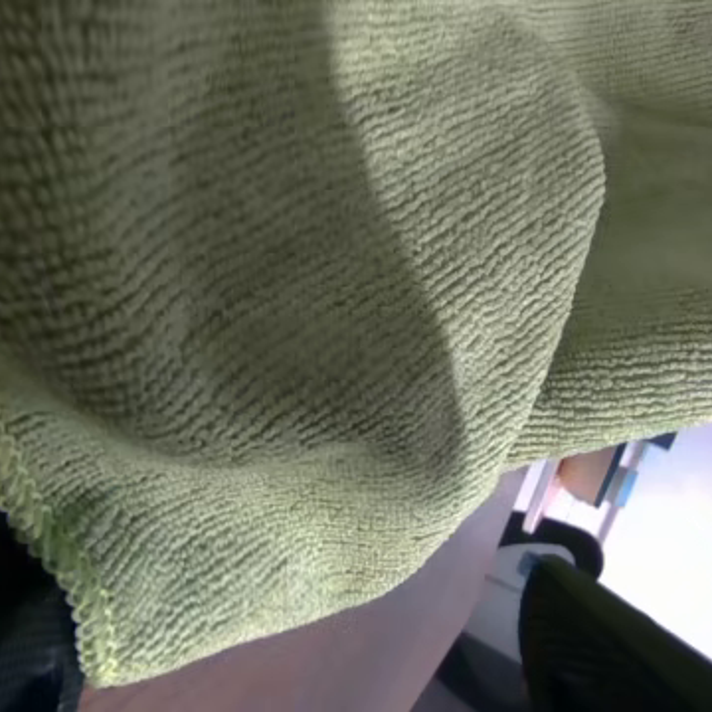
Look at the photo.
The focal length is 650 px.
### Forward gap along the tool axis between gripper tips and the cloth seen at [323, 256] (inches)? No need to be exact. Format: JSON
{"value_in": 1}

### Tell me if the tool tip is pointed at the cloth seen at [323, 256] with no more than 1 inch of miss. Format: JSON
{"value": false}

